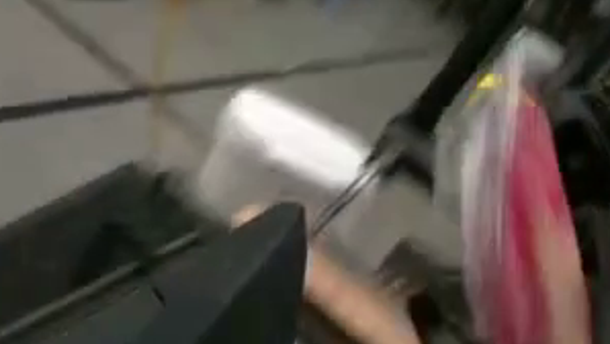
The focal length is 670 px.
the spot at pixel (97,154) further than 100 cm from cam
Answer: Yes.
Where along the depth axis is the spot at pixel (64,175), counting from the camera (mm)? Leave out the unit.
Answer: 2149
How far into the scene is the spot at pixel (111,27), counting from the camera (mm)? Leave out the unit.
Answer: 3090
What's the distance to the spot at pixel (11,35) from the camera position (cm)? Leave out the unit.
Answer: 263.6
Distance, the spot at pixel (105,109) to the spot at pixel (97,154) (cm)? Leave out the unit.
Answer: 29.5
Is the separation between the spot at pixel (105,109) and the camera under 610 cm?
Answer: Yes.
